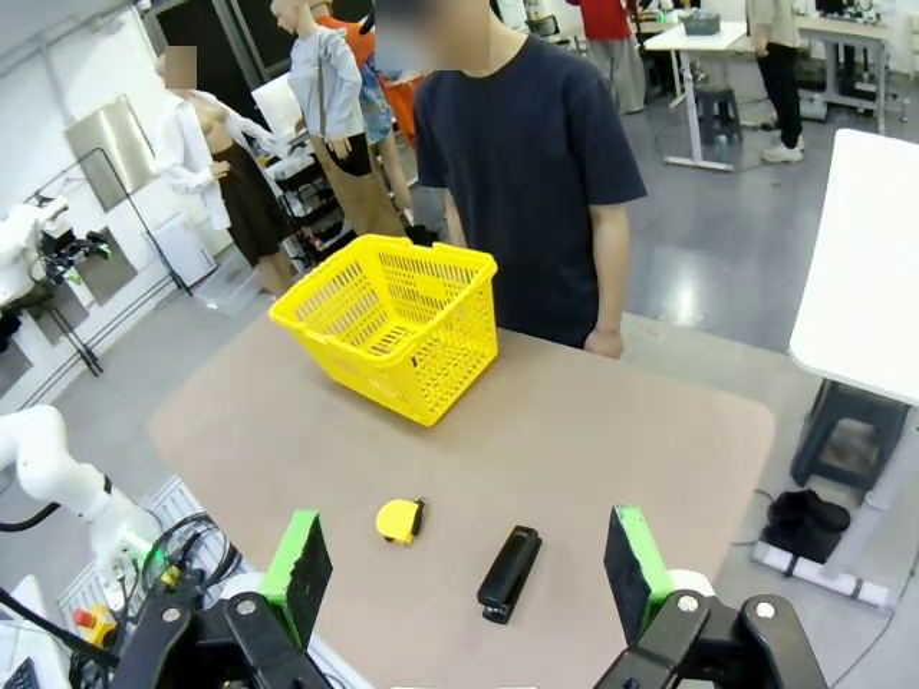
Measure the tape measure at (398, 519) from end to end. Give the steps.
True size ≈ 6.2 cm
Edges: (395, 542), (402, 499)
Size in the image = √((402 − 395)² + (542 − 499)²) = 44 px
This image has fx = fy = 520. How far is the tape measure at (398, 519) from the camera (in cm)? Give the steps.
Depth = focal length × true size ÷ size in the image = 520 × 6.2 ÷ 44 = 73.3 cm
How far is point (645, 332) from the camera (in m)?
2.02
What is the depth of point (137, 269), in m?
3.73
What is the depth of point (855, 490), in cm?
118.3
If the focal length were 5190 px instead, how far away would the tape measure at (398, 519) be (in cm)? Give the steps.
Depth = focal length × true size ÷ size in the image = 5190 × 6.2 ÷ 44 = 731.3 cm
